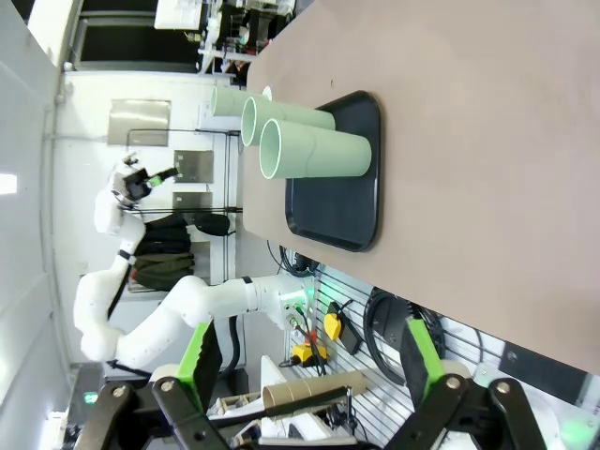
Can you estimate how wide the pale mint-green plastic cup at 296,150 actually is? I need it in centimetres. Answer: About 7.1 centimetres.
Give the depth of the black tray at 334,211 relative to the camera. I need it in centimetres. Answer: About 62.4 centimetres from the camera.
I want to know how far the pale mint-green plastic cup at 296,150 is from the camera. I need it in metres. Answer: I'd say 0.449 metres.
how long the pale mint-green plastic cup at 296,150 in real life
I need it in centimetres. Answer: I'd say 17.2 centimetres.
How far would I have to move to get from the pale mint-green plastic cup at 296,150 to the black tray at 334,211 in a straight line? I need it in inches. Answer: I'd say 7.9 inches.
